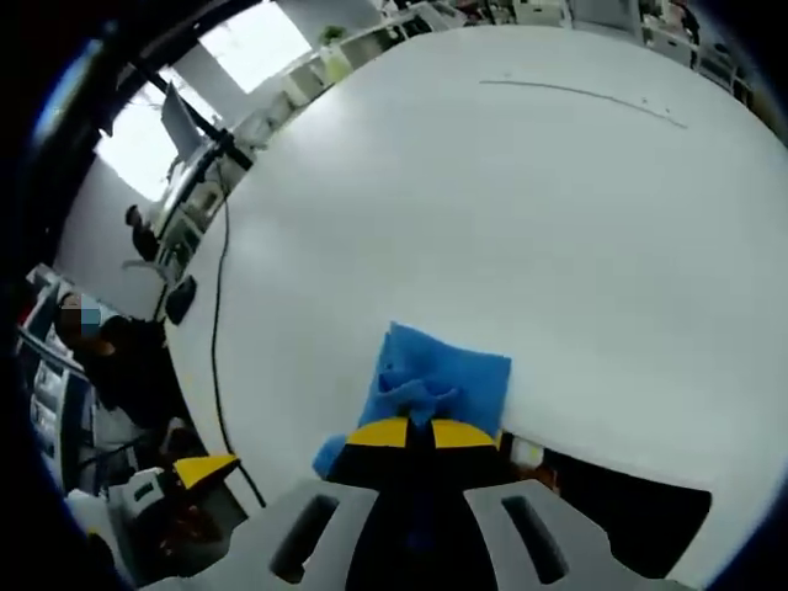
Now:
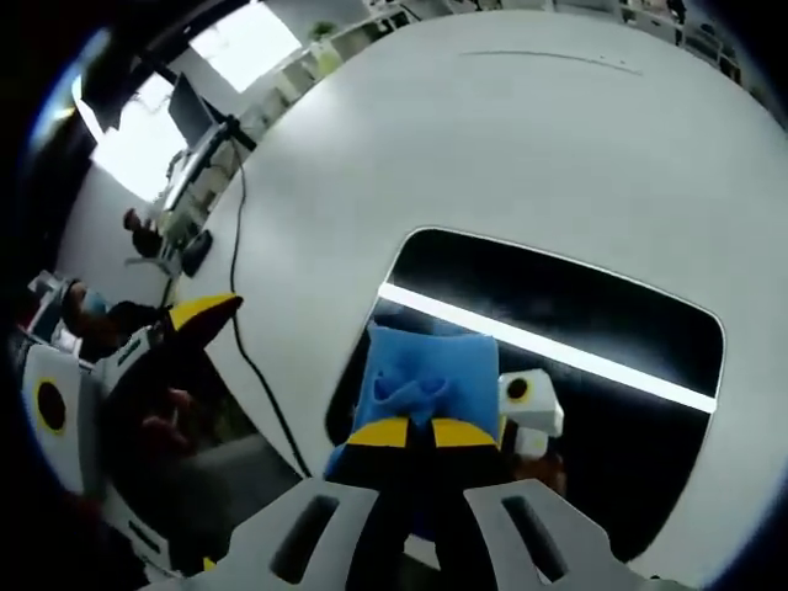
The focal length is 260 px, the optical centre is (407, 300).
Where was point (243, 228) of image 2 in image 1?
[224, 290]
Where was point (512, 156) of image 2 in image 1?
[544, 280]
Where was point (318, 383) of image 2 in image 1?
hidden
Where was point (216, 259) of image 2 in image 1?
[199, 315]
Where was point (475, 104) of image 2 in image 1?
[500, 170]
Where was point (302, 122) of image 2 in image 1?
[292, 154]
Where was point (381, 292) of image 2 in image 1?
hidden
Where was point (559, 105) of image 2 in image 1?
[606, 184]
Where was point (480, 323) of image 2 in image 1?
hidden
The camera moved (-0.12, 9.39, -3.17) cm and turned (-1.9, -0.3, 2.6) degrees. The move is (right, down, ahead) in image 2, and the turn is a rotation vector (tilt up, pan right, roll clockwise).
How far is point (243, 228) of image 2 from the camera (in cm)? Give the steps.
In image 1: (224, 290)
Lens distortion: too large to triangulate
Depth by eye ≈ 31.5 cm
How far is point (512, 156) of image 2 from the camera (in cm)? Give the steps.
In image 1: (544, 280)
Lens distortion: too large to triangulate
Depth by eye ≈ 17.1 cm
